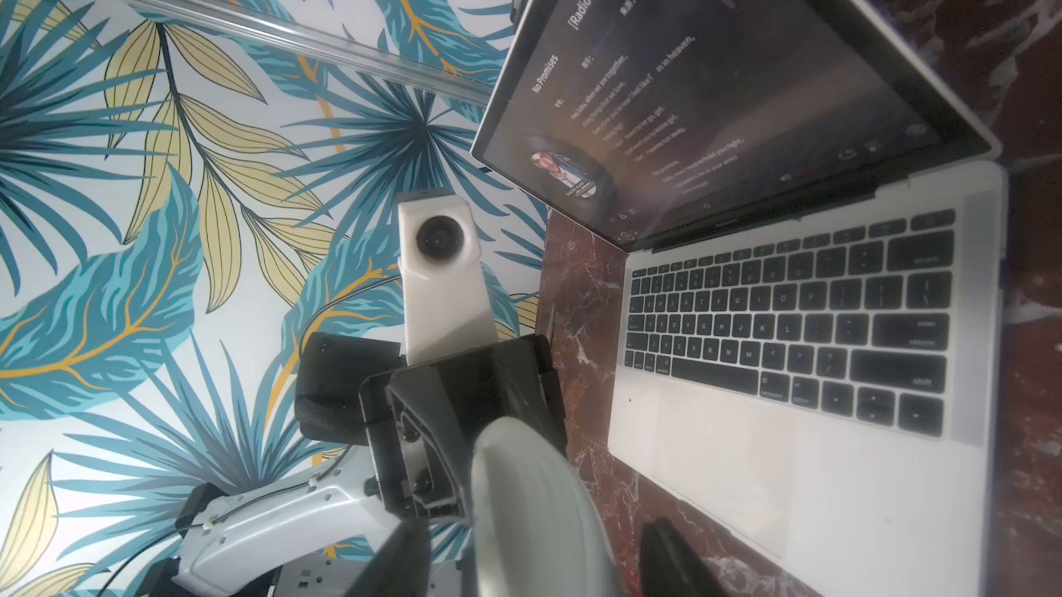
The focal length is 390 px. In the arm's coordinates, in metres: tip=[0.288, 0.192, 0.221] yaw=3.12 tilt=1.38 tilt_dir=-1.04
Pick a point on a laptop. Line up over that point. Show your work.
Laptop: at (713, 111)
Going straight down, the gripper lands at: (1019, 550)
Offset right in the image ≈ 0.008 m (measured in the arm's xy plane; from this camera angle, the point appears left of the landing spot)
Offset up in the image ≈ 0.197 m
Image right, in the arm's axes = (cos(yaw), sin(yaw)) = (cos(3.12), sin(3.12)) = (-1.000, 0.022)
Image up, in the arm's axes = (-sin(yaw), cos(yaw)) = (-0.022, -1.000)
Move = offset right × image right + offset up × image up = 0.008 × (-1.000, 0.022) + 0.197 × (-0.022, -1.000) = (-0.012, -0.197) m
Goal = tip + move = (0.288, 0.192) + (-0.012, -0.197) = (0.276, -0.005) m
Length of the move = √((-0.012)² + (-0.197)²) = 0.197 m
Lined up before the move (within 0.02 m)? 0.197 ≥ 0.02, so no
